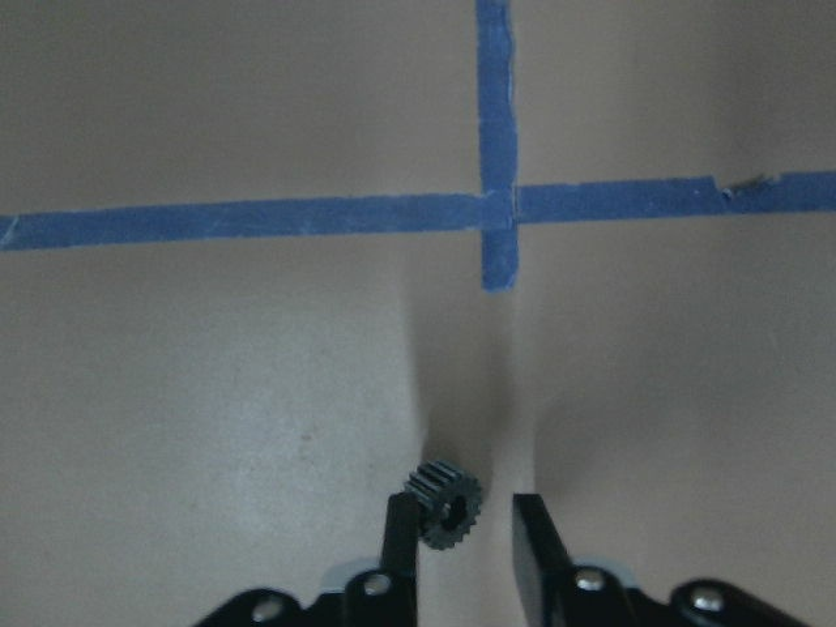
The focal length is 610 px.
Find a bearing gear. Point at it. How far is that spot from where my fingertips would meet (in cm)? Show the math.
Where the fingertips would meet: pixel (465, 532), depth ≈ 16.0 cm
Bearing gear: pixel (448, 493), depth ≈ 16.7 cm
Ahead = object depth − fingertip depth = 16.7 − 16.0 = 0.7 cm
Right of the fingertips ≈ -0.4 cm
Down from the fingertips ≈ -0.8 cm
Distance = √(ahead² + right² + down²) = √(0.7² + (-0.4)² + (-0.8)²) = 1.1 cm
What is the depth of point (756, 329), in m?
0.161
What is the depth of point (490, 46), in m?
0.155
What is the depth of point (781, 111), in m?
0.152
